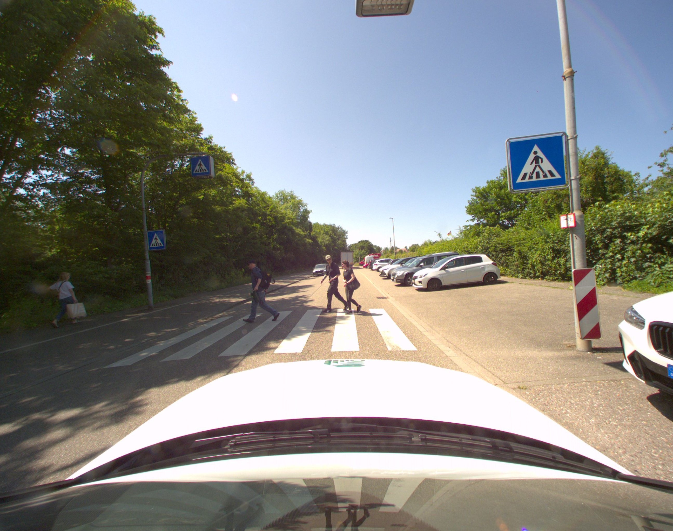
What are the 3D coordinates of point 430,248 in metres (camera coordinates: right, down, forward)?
(9.48, -1.66, 26.86)

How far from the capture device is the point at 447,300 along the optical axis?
28.7 feet

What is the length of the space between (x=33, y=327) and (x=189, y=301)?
491 centimetres

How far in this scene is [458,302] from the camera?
803 centimetres

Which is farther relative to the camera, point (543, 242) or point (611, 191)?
point (611, 191)

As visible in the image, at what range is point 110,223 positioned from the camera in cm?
1097

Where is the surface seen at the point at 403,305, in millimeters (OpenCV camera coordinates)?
(2165, 1433, 8798)

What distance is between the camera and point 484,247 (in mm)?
14782

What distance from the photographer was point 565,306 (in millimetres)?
6113

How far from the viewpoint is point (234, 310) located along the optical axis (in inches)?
388

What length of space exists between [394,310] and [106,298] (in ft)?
37.6

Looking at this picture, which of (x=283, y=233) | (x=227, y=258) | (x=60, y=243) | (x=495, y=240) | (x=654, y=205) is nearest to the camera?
(x=654, y=205)

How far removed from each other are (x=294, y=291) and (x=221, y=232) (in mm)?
10108

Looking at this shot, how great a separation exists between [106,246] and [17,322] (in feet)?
12.8

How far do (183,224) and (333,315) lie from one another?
527 inches

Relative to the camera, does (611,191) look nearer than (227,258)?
Yes

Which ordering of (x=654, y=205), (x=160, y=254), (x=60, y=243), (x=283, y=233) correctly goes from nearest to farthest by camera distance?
(x=654, y=205)
(x=160, y=254)
(x=60, y=243)
(x=283, y=233)

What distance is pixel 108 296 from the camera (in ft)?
33.8

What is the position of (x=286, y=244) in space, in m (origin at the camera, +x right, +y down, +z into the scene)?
(-8.51, -3.05, 39.37)

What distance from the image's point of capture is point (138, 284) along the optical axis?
13.1 m

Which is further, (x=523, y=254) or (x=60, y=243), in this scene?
(x=60, y=243)

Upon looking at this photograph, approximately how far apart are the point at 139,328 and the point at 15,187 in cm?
494

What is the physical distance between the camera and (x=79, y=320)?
8.01 m
